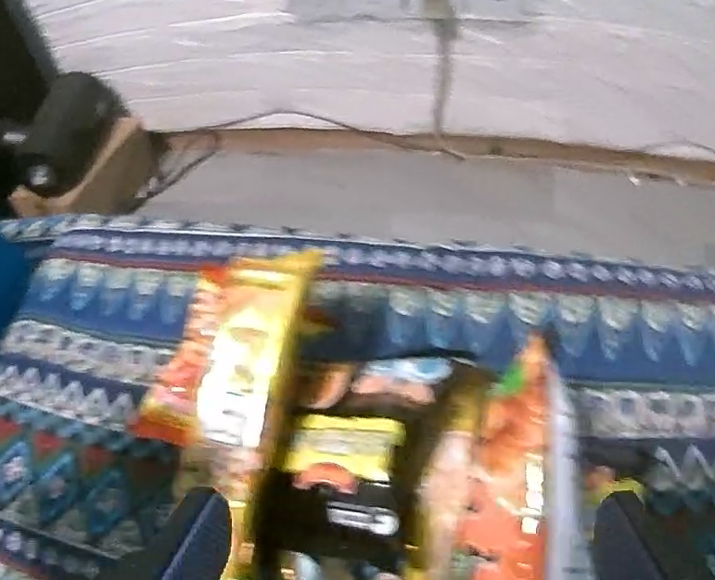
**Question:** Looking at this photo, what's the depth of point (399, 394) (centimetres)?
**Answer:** About 25.1 cm from the camera.

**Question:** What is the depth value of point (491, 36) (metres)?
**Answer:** 0.760 m, roughly.

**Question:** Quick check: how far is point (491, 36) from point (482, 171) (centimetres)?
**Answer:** About 23.3 cm.

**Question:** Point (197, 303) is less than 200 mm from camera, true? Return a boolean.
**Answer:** False

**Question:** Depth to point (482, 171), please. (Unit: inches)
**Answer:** About 35.9 in.

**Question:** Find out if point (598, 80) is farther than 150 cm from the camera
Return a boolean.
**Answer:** False

